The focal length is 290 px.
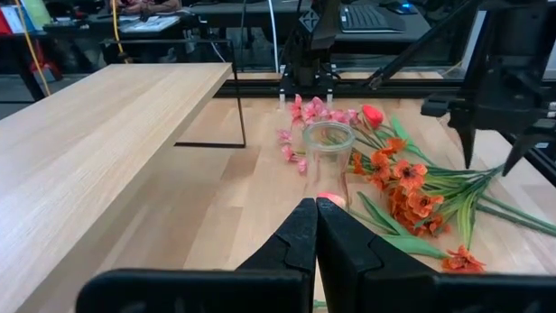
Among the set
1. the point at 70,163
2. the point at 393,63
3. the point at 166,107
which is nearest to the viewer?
the point at 70,163

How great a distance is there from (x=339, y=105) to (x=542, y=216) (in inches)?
15.28

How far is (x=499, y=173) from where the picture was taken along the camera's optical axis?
0.425 meters

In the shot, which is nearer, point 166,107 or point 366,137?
point 166,107

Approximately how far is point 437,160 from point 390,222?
182 mm

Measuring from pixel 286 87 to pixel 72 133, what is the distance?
0.476 m

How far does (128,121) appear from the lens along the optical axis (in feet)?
0.937

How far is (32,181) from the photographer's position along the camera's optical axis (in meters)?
0.210

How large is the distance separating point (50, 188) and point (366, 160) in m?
0.387

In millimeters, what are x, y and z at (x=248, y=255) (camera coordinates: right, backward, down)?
(-33, -325, 111)

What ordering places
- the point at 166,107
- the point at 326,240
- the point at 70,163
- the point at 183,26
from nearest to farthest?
1. the point at 326,240
2. the point at 70,163
3. the point at 166,107
4. the point at 183,26

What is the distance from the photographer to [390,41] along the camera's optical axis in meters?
0.860

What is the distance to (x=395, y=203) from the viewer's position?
13.91 inches

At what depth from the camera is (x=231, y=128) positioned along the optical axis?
57.4 centimetres

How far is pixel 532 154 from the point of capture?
45.5cm

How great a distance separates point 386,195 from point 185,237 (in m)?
0.259

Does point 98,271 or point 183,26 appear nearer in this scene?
point 98,271

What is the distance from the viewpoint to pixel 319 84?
26.28 inches

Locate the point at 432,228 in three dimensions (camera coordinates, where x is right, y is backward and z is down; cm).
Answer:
(18.0, -33.5, 8.4)

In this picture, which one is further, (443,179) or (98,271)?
(443,179)

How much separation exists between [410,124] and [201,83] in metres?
0.400

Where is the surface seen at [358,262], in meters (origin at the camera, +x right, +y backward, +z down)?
(0.017, -0.061, 0.023)

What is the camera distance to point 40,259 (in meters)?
0.152
